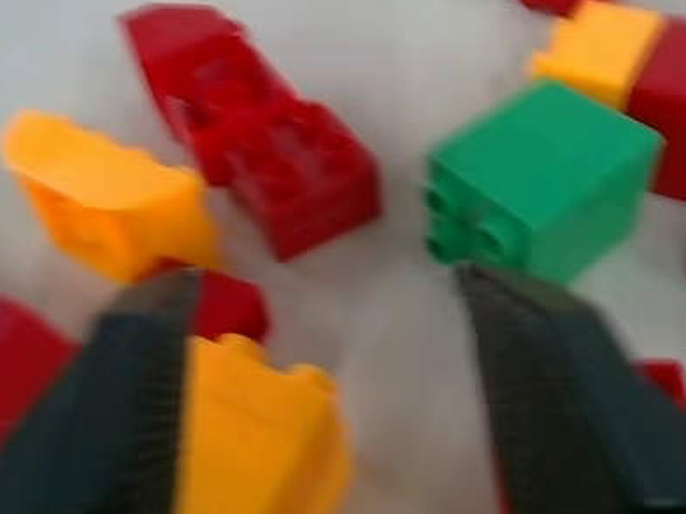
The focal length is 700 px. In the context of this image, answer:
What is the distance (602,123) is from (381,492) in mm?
88

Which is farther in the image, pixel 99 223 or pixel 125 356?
pixel 99 223

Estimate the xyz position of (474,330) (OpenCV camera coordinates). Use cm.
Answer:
(1.9, 1.1, 10.5)

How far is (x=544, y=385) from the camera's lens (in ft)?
0.251

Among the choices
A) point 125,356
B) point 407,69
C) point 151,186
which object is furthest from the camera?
point 407,69

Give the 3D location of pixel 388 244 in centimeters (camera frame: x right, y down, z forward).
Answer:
(1.1, -0.3, 17.3)

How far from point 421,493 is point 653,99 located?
10.0 centimetres

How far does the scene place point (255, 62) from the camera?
0.182 m

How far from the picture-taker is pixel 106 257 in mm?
166

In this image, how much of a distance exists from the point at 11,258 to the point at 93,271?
2.7 centimetres

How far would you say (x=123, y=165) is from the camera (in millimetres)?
156

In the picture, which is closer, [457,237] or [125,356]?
[125,356]

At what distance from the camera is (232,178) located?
0.172 metres

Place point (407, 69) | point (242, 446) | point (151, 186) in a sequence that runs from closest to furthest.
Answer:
point (242, 446) → point (151, 186) → point (407, 69)

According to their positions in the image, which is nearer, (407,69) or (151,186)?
(151,186)

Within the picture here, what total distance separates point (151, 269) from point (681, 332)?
116mm

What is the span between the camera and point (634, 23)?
0.571ft

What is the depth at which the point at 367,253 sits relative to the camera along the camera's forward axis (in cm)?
17.2

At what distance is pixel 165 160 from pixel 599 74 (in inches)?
4.64

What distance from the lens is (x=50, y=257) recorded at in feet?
0.600

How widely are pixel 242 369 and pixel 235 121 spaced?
7.5 centimetres

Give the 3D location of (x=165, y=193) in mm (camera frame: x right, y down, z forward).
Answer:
(-38, -14, 148)

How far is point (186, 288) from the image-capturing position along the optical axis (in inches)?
3.80
